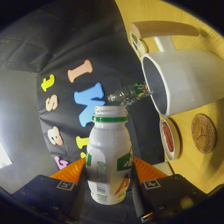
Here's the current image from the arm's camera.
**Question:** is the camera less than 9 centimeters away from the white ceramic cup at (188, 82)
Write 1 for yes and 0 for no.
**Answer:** 1

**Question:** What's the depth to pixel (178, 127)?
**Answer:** In camera coordinates, pixel (178, 127) has a depth of 21.7 centimeters.

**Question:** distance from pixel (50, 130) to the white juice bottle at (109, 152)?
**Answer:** Pixel (50, 130) and the white juice bottle at (109, 152) are 122.8 centimeters apart.

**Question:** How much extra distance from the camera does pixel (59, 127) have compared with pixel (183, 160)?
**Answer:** Relative to the camera, pixel (59, 127) is deeper than pixel (183, 160) by 79.4 centimeters.

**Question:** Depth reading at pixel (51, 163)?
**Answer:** The depth of pixel (51, 163) is 123.9 centimeters.

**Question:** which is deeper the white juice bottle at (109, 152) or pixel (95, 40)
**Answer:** Depth comparison of the white juice bottle at (109, 152) and pixel (95, 40): the farther is pixel (95, 40).

